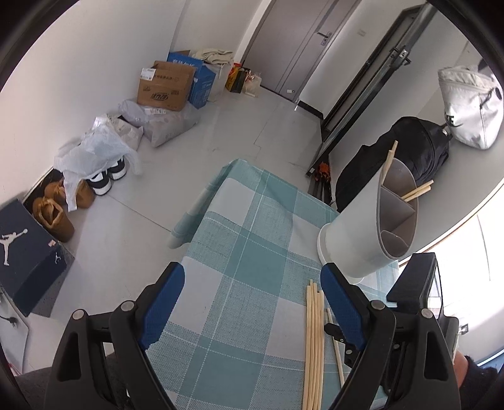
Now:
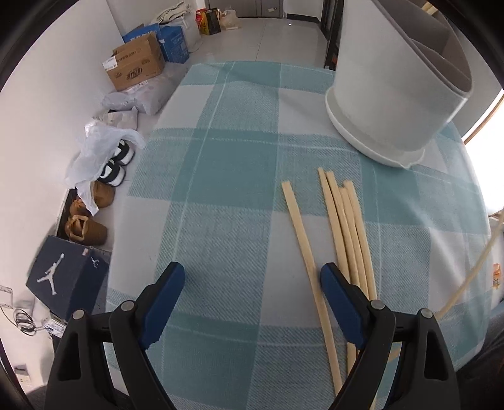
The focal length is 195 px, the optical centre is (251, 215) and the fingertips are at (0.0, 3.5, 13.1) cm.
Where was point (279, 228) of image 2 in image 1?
[281, 307]
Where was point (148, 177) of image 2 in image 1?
[209, 251]
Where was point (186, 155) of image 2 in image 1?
[235, 245]
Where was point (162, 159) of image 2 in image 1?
[219, 241]
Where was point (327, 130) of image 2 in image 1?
[313, 255]
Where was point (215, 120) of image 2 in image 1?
[254, 227]
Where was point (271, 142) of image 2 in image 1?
[283, 255]
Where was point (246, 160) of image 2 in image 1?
[269, 263]
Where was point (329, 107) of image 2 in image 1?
[320, 242]
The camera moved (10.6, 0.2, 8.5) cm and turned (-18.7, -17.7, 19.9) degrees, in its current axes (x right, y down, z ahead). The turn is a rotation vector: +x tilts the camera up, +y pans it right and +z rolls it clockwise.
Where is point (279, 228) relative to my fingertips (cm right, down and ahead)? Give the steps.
Match in image 1: (281, 307)
Lens distortion: too large to triangulate
Estimated depth ≈ 12.5 cm
Right of the camera = (x − centre x) × depth ÷ focal length = (279 − 251) × 12.5 ÷ 195 = 1.8 cm
Down from the camera = (y − centre y) × depth ÷ focal length = (228 − 215) × 12.5 ÷ 195 = 0.8 cm
Offset = (right, down, depth) − fingertips = (1.8, 0.8, 12.5) − (0.0, 3.5, 13.1) = (1.8, -2.7, -0.6) cm
Between the fingers? no
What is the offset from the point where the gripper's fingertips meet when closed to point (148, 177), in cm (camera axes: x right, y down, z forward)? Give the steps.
Match in image 1: (209, 251)
Lens distortion: too large to triangulate
Estimated depth ≈ 14.2 cm
Right of the camera ≈ -8.5 cm
Down from the camera ≈ -3.1 cm
Offset = (right, down, depth) − fingertips = (-8.5, -3.1, 14.2) − (0.0, 3.5, 13.1) = (-8.5, -6.6, 1.1) cm
Between the fingers? no
